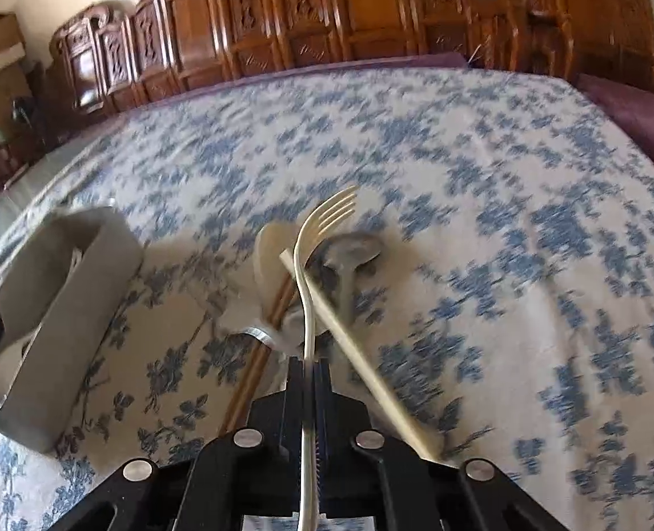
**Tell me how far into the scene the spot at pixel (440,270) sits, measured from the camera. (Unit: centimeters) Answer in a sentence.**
The depth of the spot at pixel (440,270) is 22cm.

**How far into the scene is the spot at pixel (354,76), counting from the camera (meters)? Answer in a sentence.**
Measured from the camera, the spot at pixel (354,76) is 0.56m away.

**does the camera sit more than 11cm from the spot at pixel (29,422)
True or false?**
True

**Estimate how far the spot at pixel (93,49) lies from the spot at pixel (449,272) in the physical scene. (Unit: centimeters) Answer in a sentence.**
In the real scene, the spot at pixel (449,272) and the spot at pixel (93,49) are separated by 192cm, point to point.

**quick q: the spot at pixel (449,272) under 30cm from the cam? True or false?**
True

